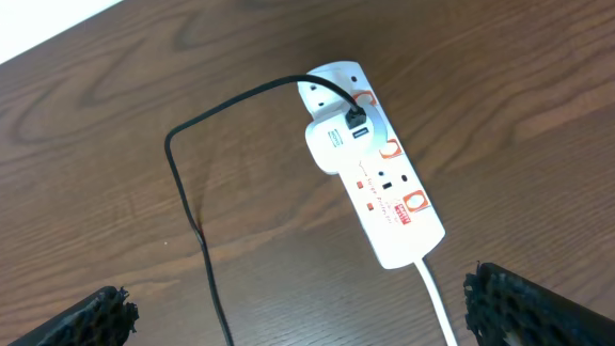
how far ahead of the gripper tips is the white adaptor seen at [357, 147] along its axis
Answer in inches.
8.4 inches
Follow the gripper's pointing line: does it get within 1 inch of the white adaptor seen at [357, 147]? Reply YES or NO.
NO
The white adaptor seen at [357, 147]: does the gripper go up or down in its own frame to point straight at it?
down
